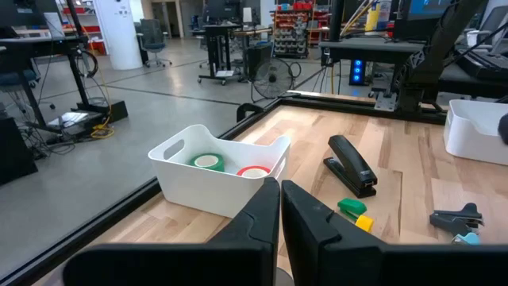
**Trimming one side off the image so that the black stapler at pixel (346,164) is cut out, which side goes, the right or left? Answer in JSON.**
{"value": "right"}

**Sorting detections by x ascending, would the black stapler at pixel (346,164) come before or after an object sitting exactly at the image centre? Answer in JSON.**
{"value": "after"}

